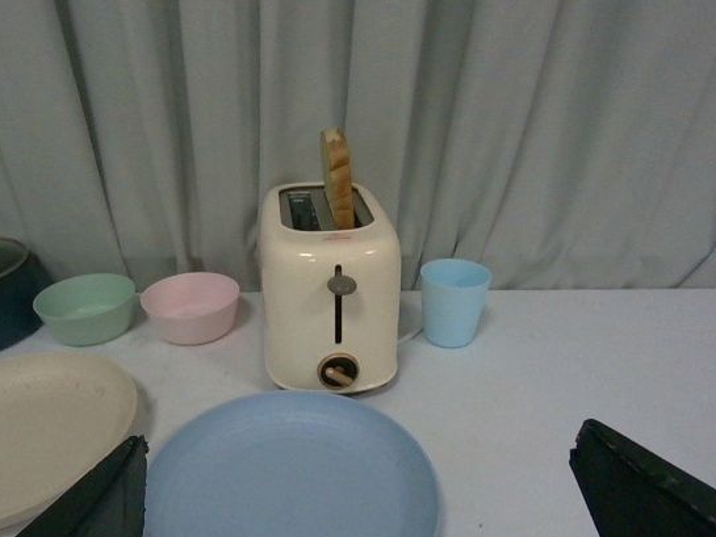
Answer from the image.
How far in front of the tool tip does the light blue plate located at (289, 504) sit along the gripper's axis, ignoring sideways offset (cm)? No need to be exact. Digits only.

20

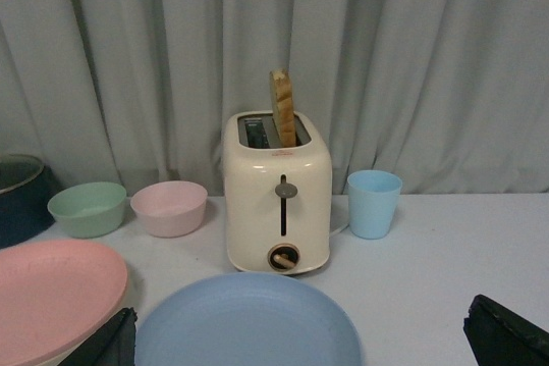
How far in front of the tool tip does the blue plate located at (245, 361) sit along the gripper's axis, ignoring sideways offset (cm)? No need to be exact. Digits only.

20

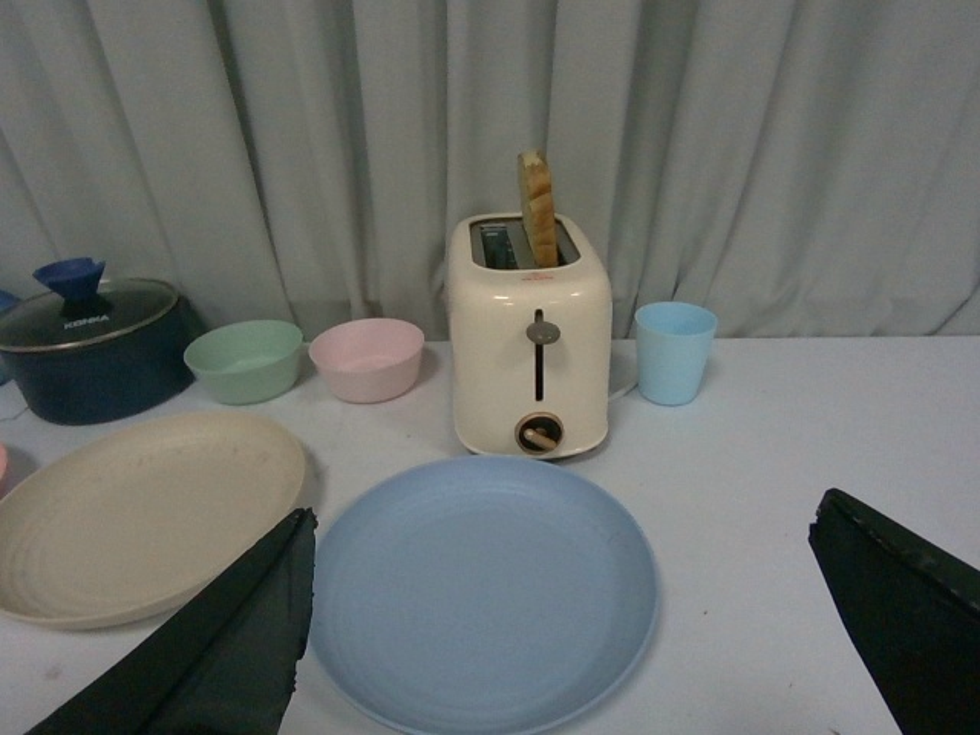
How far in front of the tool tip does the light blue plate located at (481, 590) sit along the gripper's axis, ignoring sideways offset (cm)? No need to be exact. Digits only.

20

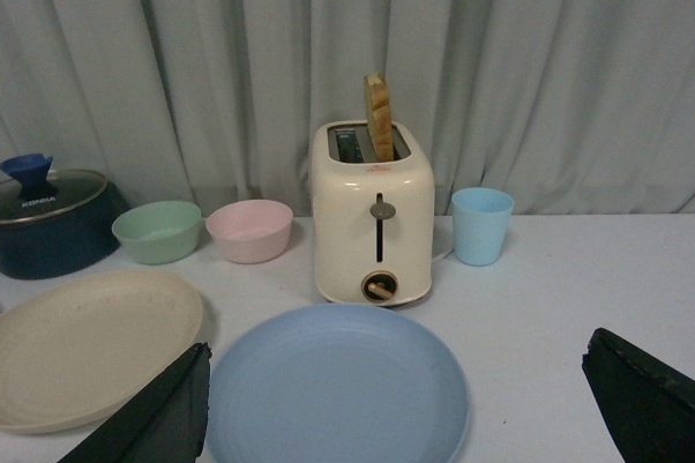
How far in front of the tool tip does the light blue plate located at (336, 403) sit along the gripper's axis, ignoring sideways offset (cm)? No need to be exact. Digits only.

20

